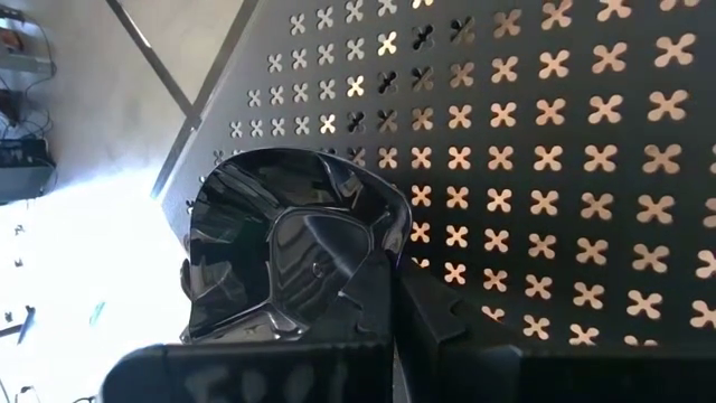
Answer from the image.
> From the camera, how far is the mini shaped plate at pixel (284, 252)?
12.9 centimeters.
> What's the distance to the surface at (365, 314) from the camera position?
6.8 centimeters.
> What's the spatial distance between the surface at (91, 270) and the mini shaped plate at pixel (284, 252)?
312.8 centimeters.
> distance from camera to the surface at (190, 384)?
3.6 centimeters.
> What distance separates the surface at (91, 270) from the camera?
256.7 centimeters.
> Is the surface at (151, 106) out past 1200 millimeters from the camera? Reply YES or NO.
YES.
